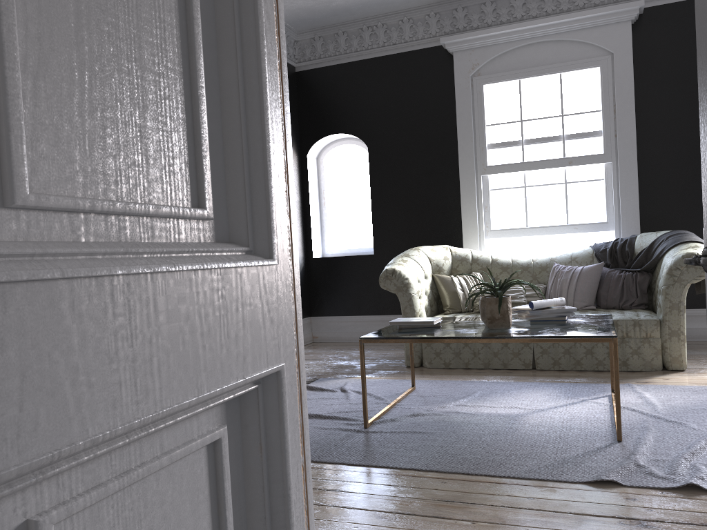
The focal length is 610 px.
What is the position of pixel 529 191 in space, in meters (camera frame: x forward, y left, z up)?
(6.81, -1.96, 0.95)

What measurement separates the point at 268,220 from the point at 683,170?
21.2 ft

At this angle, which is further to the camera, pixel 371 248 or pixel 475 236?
pixel 371 248

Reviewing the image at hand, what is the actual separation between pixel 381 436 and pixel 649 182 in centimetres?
451

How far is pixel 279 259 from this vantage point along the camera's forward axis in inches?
37.9

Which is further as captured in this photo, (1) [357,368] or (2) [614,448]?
(1) [357,368]

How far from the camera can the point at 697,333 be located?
20.6 feet

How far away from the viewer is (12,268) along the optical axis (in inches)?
20.7

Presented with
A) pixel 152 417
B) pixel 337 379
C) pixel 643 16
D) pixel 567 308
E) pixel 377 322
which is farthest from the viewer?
pixel 377 322

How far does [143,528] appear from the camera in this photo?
2.35 ft

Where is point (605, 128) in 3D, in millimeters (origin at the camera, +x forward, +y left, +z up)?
(6425, -2641, 1567)

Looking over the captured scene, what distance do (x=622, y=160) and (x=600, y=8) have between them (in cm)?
156

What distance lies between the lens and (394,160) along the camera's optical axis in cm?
739

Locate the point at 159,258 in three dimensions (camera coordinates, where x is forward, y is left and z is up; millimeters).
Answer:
(717, 227, 22)

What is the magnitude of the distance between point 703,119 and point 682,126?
530 cm

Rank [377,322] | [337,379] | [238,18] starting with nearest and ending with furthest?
1. [238,18]
2. [337,379]
3. [377,322]

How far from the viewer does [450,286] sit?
6.08m

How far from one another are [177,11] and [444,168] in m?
6.55

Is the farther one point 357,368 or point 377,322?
point 377,322

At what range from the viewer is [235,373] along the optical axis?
832mm

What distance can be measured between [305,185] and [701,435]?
5583mm

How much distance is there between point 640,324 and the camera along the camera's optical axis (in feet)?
16.3

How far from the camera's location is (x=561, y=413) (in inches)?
151
